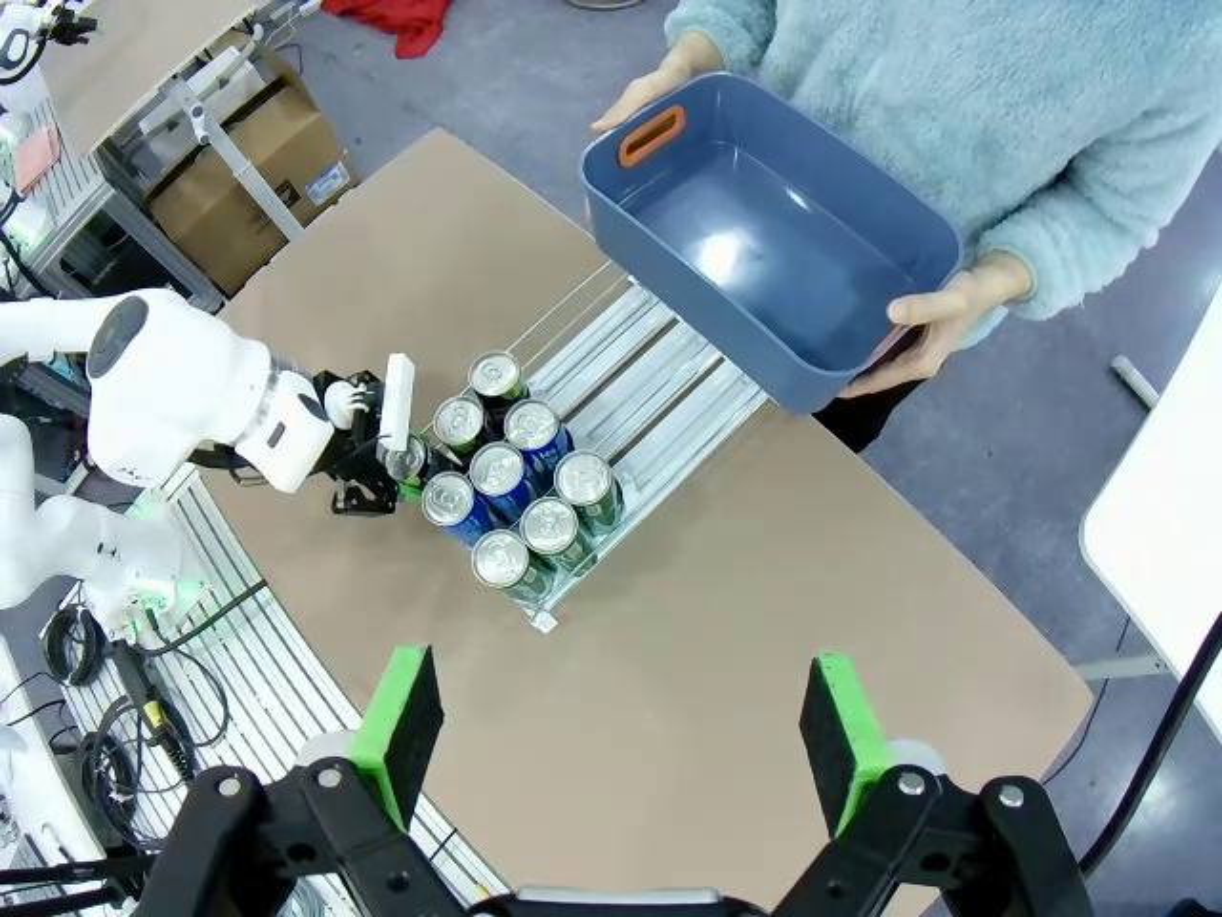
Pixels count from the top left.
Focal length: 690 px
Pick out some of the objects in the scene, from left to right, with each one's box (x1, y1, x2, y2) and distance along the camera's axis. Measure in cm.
1. metal rack: [27, 99, 223, 313], 127.8 cm
2. cardboard box: [147, 73, 357, 296], 164.9 cm
3. soda can: [382, 432, 456, 501], 64.9 cm
4. soda can: [422, 472, 496, 546], 61.7 cm
5. soda can: [433, 395, 493, 462], 65.9 cm
6. soda can: [468, 352, 529, 436], 66.8 cm
7. soda can: [470, 443, 535, 525], 62.0 cm
8. soda can: [472, 529, 554, 604], 59.6 cm
9. soda can: [504, 399, 573, 489], 63.3 cm
10. metal rack: [517, 277, 768, 632], 77.9 cm
11. soda can: [519, 497, 596, 575], 60.1 cm
12. soda can: [556, 451, 624, 537], 61.2 cm
13. white table: [1081, 288, 1222, 739], 66.9 cm

